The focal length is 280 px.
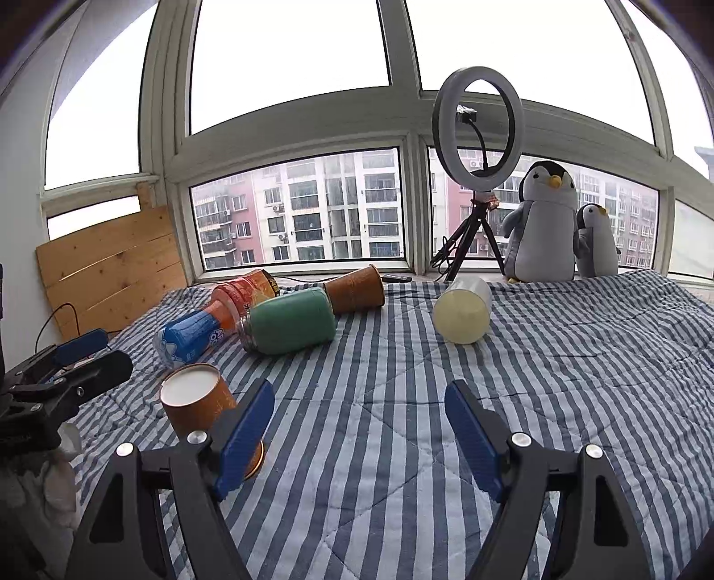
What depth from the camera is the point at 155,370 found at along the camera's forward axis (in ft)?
1.05

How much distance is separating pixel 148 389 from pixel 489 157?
74.3 cm

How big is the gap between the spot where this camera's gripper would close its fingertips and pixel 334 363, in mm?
201

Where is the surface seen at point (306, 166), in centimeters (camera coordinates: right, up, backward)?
(-13.2, 36.6, -63.0)

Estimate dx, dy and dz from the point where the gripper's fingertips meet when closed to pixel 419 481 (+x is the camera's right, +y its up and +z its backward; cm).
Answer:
(4.5, -9.0, -4.3)

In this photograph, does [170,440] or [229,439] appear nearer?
[229,439]

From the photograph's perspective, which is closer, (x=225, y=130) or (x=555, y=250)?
(x=555, y=250)

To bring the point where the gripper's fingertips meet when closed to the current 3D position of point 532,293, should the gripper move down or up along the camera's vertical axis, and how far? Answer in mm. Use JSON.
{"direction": "up", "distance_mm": 68}

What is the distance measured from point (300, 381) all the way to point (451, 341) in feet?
0.63

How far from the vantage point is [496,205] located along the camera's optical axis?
476 mm

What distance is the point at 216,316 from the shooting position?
36.9 centimetres

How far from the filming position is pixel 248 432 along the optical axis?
0.270ft

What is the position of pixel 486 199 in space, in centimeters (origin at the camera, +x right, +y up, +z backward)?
(25.5, 21.8, -47.2)

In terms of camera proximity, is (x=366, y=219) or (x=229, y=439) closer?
(x=229, y=439)

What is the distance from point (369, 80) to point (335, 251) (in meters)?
0.46

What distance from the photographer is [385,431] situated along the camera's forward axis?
0.736 ft

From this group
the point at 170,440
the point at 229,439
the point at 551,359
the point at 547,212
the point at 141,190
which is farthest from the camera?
the point at 141,190

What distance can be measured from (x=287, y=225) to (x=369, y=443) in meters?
0.64

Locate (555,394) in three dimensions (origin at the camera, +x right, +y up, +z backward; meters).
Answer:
(0.204, -0.088, -0.221)

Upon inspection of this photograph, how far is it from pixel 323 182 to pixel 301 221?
0.12 meters

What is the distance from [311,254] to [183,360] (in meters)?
0.49

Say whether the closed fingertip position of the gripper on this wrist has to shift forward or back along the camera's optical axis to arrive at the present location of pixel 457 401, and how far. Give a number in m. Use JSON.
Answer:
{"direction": "back", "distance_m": 0.031}

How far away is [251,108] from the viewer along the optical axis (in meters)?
0.54

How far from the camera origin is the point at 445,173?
0.57 m

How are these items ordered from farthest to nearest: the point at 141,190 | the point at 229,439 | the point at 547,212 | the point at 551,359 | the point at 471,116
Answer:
1. the point at 141,190
2. the point at 547,212
3. the point at 471,116
4. the point at 551,359
5. the point at 229,439

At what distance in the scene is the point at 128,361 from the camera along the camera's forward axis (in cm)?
11.6

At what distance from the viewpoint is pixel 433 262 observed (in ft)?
2.11
